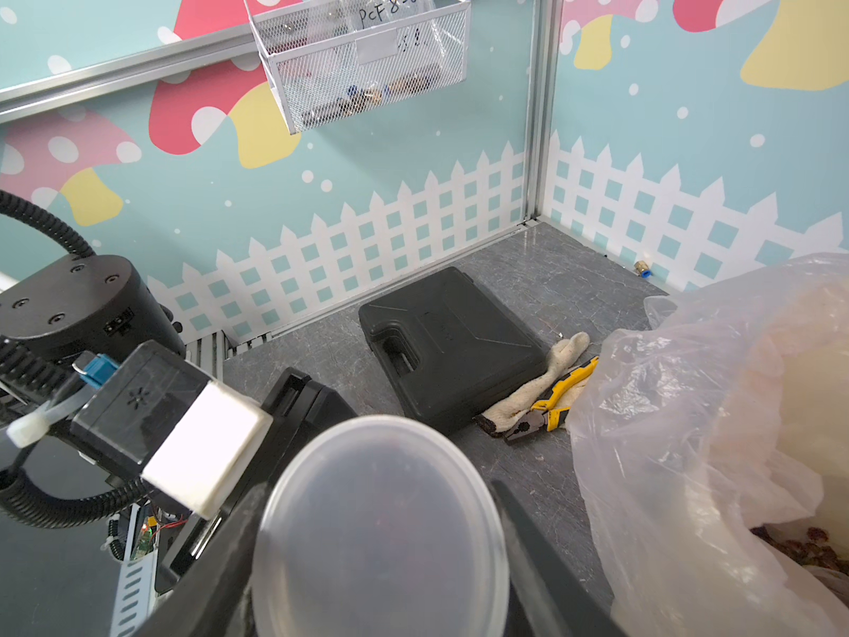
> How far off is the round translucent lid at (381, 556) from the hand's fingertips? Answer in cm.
about 1.5 cm
